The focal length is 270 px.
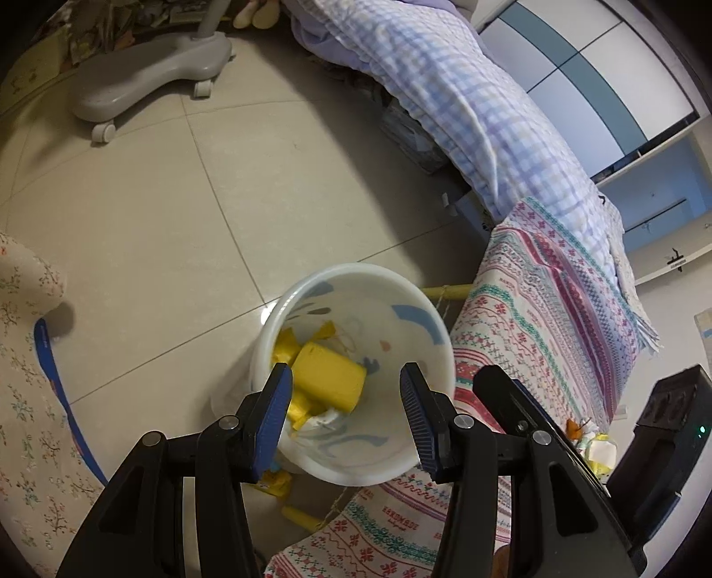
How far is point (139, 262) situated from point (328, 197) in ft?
1.474

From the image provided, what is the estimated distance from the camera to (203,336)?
0.426 meters

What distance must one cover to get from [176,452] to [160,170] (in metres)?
0.640

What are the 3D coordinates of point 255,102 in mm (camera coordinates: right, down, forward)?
(-279, -593, 627)

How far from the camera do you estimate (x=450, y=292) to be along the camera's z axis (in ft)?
1.738

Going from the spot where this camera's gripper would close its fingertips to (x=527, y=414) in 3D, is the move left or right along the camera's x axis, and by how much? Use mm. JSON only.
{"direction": "right", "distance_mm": 63}

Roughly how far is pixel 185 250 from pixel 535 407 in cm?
54.7

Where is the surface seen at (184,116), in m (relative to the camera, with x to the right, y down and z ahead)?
(-0.443, -0.495, 0.512)

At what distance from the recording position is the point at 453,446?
6.8 cm

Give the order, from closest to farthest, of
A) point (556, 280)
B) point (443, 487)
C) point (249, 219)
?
1. point (443, 487)
2. point (556, 280)
3. point (249, 219)

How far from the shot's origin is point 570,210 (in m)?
0.398

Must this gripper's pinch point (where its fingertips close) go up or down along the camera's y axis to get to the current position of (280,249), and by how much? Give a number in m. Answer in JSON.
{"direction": "up", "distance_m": 0.137}

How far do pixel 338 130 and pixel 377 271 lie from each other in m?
0.698

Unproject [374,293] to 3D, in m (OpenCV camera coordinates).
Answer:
(0.025, -0.006, 0.263)

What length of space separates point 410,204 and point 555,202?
42.5 centimetres

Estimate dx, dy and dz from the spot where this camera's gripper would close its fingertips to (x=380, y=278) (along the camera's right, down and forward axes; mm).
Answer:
(29, -53, 114)

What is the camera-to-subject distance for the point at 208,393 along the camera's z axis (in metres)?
0.404

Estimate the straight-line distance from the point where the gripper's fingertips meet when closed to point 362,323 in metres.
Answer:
0.176

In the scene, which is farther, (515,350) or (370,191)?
(370,191)

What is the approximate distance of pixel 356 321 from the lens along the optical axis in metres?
0.308

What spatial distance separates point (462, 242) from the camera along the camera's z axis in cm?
81.5

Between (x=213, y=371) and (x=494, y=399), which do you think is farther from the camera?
(x=213, y=371)

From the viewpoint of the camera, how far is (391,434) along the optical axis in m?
0.246

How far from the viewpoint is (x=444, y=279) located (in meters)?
0.725

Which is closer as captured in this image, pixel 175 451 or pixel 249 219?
pixel 175 451

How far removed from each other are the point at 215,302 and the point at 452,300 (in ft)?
1.540

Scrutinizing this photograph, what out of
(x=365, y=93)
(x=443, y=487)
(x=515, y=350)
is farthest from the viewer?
(x=365, y=93)
